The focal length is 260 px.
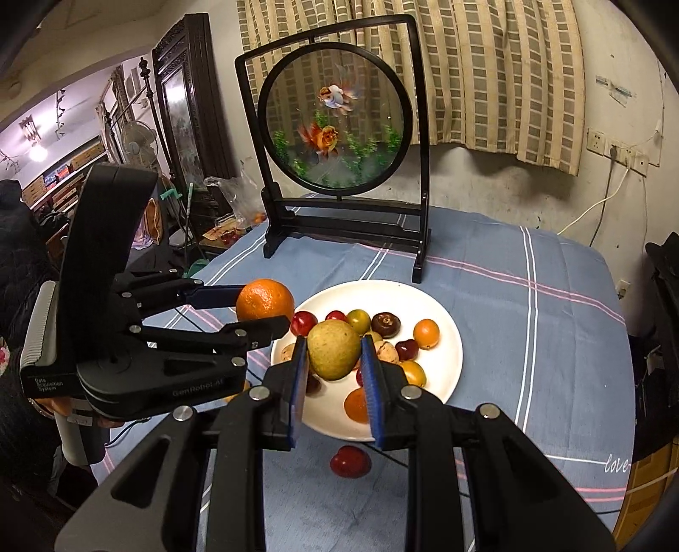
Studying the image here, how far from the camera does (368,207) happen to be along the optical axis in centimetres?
48.4

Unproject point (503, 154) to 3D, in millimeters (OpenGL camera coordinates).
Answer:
(637, 469, -766)

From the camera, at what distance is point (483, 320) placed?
0.351 metres

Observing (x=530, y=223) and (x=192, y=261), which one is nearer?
(x=530, y=223)

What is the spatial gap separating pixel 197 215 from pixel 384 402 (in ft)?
6.515

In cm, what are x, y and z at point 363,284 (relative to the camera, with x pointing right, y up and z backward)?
(4.4, -1.1, -42.4)

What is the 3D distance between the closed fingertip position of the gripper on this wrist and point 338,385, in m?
0.218

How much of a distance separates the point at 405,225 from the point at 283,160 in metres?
0.312

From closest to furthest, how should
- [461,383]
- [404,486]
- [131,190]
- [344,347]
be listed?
[131,190]
[344,347]
[404,486]
[461,383]

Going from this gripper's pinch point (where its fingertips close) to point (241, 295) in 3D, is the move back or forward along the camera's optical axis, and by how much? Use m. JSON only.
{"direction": "forward", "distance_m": 0.059}

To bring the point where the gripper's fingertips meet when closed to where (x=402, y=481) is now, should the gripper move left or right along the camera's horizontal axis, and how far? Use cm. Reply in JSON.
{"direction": "right", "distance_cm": 7.0}

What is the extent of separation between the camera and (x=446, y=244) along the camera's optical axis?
507mm

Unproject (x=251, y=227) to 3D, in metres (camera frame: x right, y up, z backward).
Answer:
(-0.439, 0.256, -1.278)

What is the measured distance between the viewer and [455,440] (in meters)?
0.061

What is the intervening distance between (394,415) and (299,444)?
10.38 inches

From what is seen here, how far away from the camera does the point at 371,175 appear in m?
0.442

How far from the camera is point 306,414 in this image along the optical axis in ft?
0.913

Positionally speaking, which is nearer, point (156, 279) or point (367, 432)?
point (156, 279)

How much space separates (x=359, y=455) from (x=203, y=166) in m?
1.675

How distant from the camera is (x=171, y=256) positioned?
1781 mm

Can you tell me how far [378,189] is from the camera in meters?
1.162

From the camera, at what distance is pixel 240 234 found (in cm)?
126.7

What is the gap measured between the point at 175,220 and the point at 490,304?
273.1 centimetres

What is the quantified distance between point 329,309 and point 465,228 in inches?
14.14

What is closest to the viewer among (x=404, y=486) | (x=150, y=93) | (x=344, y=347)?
(x=344, y=347)

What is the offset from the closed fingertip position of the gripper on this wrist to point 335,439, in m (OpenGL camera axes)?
(-0.002, -0.158, -0.140)

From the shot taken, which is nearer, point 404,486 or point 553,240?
point 404,486
